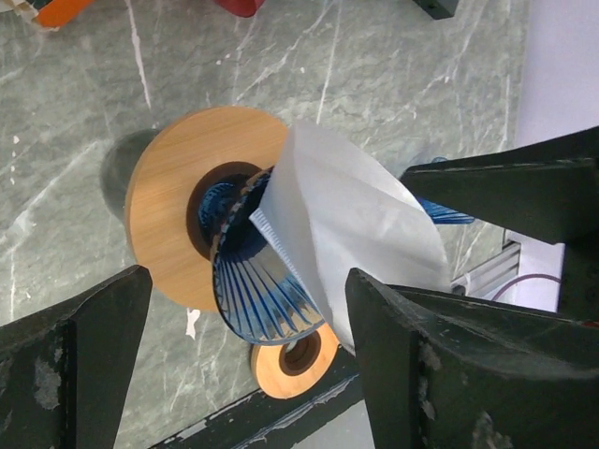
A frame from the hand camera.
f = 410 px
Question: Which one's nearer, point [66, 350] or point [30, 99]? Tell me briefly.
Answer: Of point [30, 99] and point [66, 350], the one nearer the lens is point [66, 350].

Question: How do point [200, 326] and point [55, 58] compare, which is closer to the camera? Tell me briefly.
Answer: Of point [200, 326] and point [55, 58], the lower depth value goes to point [55, 58].

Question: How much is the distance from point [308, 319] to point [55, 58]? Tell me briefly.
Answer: Point [55, 58] lies at a distance from point [308, 319] of about 25.3 cm.

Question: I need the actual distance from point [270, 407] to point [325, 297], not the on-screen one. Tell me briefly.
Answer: The estimated distance from point [325, 297] to point [270, 407] is 39.4 cm.

